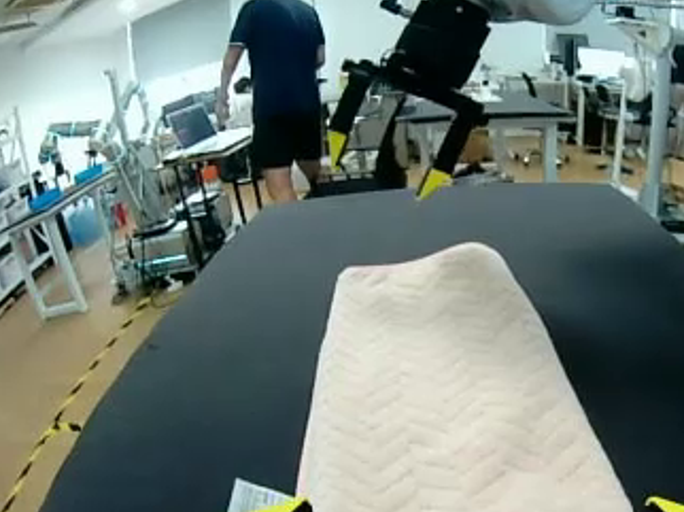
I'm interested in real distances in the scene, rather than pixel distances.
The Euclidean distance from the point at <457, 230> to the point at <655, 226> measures 0.30 m.
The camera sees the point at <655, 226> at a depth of 0.54 m.
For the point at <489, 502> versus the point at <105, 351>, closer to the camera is the point at <489, 502>.
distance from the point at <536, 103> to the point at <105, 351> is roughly 2.34 m
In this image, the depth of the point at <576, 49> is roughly 3.29 m.
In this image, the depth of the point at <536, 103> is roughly 1.76 m.
